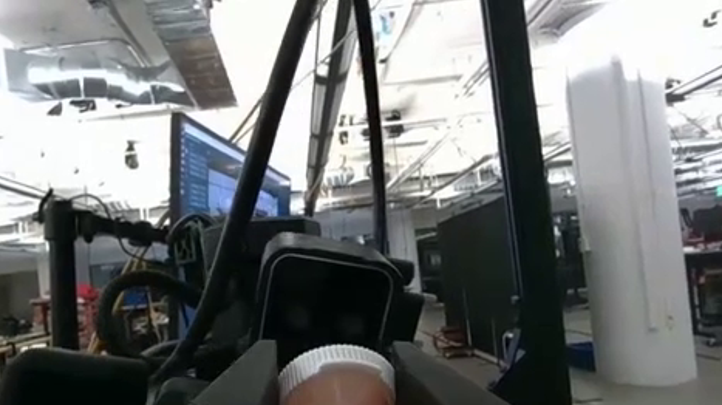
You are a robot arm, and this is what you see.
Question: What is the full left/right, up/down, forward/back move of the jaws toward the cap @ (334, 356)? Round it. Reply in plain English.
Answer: 0 centimetres to the left, 1 centimetre up and 1 centimetre back, gripper frame.

